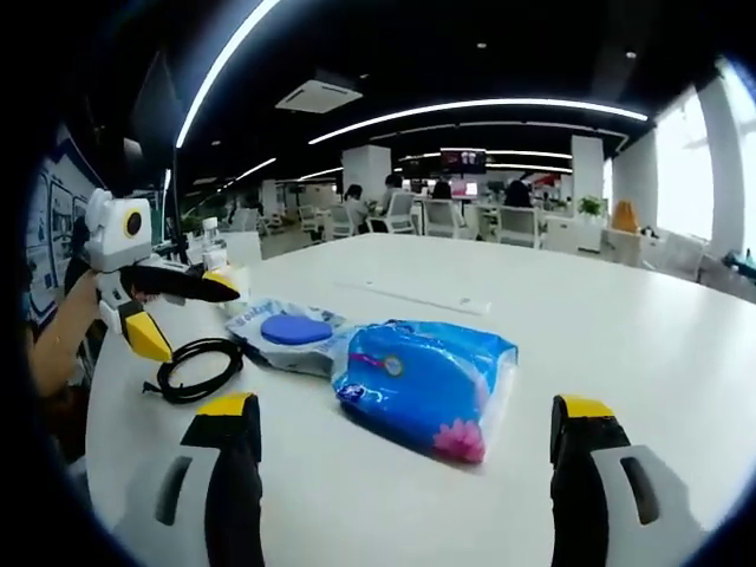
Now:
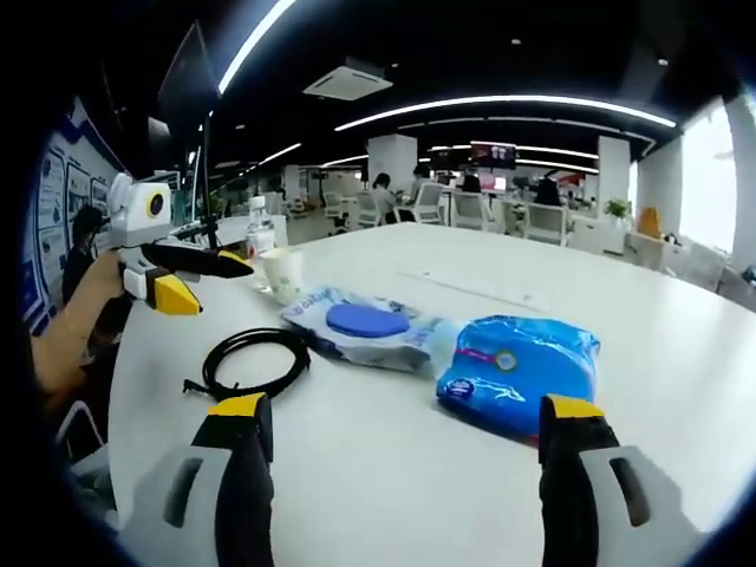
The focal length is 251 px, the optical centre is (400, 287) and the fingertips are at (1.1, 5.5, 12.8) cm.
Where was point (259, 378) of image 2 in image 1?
[197, 380]
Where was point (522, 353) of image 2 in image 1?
[408, 358]
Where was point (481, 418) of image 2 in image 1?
[371, 421]
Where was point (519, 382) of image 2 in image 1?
[405, 387]
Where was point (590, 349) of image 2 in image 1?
[499, 353]
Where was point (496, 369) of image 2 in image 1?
[386, 374]
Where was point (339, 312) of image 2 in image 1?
[273, 322]
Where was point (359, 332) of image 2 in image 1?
[284, 340]
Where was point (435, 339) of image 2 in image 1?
[342, 345]
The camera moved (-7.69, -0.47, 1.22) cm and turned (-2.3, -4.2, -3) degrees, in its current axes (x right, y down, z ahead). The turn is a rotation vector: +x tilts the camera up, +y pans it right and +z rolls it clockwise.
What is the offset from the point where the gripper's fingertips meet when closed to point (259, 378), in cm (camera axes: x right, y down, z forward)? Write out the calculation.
Same point in image 1: (197, 380)
Lens distortion: too large to triangulate
Depth ≈ 21.8 cm
Right of the camera ≈ -14.7 cm
Down from the camera ≈ 9.5 cm
Offset = (right, down, depth) − fingertips = (-14.7, 9.5, 21.8) − (1.1, 5.5, 12.8) = (-15.8, 4.0, 9.0) cm
Between the fingers? no
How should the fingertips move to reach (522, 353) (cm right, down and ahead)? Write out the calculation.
Same point in image 1: (408, 358)
Lens distortion: too large to triangulate
Depth ≈ 16.8 cm
Right of the camera ≈ 9.2 cm
Down from the camera ≈ 5.0 cm
Offset = (right, down, depth) − fingertips = (9.2, 5.0, 16.8) − (1.1, 5.5, 12.8) = (8.1, -0.5, 4.0) cm
Between the fingers? no
